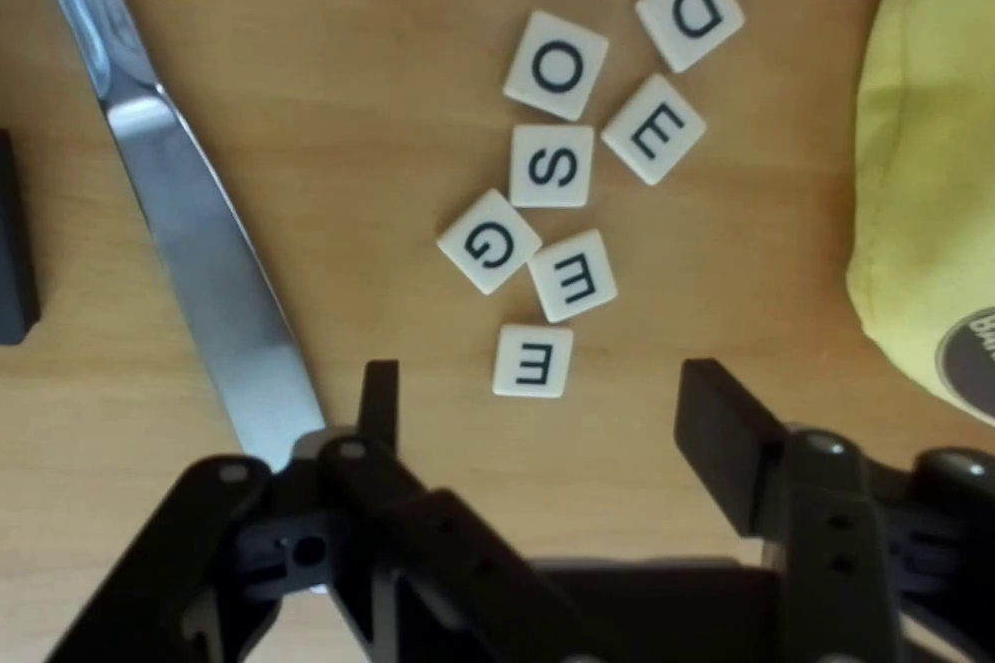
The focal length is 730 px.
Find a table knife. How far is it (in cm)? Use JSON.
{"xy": [205, 254], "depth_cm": 16.4}
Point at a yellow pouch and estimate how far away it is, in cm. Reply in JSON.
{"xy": [956, 172], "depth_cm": 15.8}
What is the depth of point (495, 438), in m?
0.194
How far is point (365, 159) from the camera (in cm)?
16.4
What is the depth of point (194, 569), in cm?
9.2
